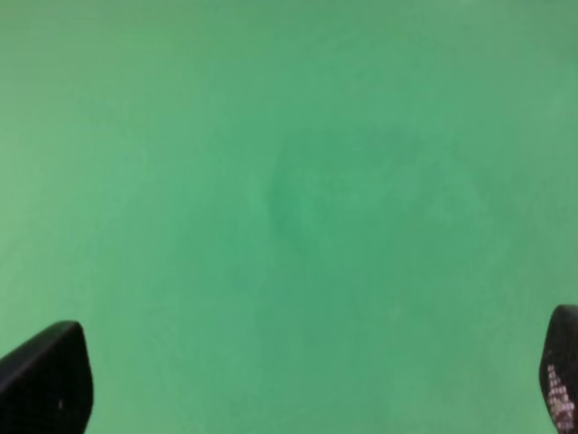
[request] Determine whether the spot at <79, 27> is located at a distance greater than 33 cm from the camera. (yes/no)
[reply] yes
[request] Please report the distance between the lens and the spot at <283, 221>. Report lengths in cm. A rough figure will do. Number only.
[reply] 41
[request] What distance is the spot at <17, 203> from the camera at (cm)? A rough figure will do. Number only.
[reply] 43
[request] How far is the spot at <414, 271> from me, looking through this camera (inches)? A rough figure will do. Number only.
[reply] 15
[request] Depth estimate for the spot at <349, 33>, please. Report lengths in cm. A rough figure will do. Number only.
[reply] 51
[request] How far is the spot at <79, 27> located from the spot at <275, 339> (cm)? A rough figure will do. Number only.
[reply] 37
